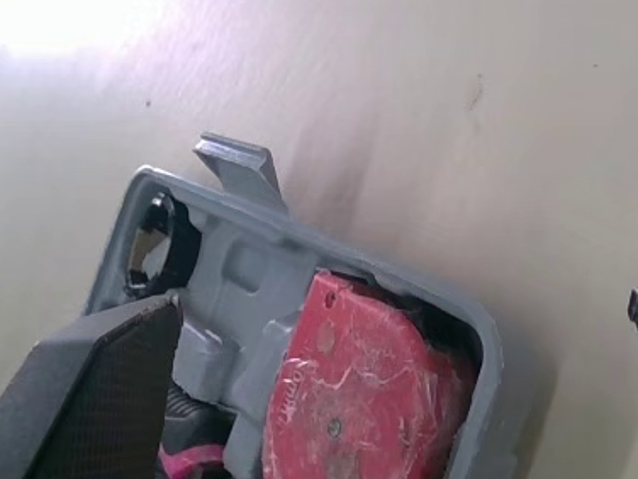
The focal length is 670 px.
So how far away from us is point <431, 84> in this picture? 18.2 centimeters.
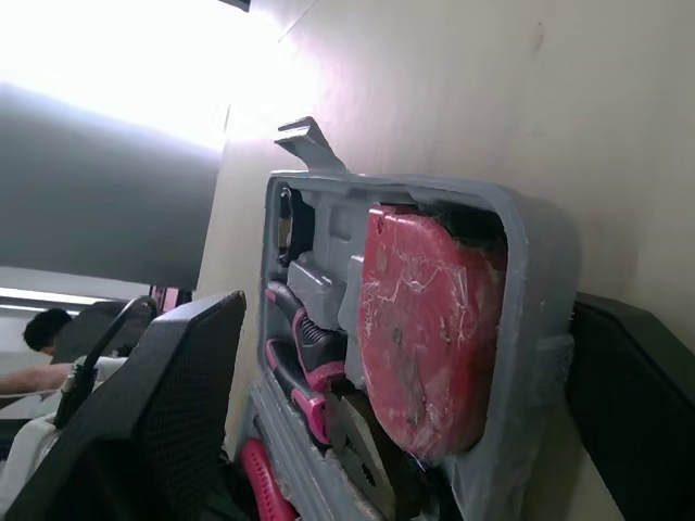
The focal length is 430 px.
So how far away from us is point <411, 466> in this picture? 11.9 centimeters.
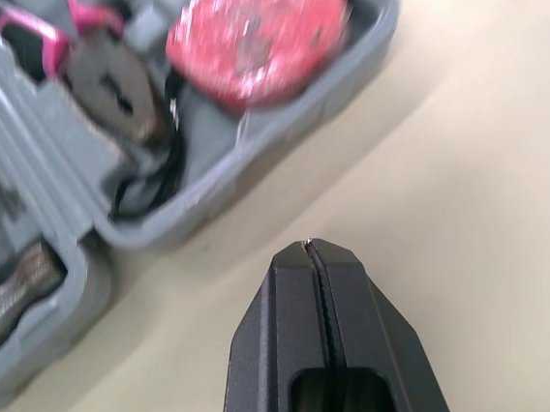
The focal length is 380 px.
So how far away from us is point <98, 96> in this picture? 13.8 centimeters.
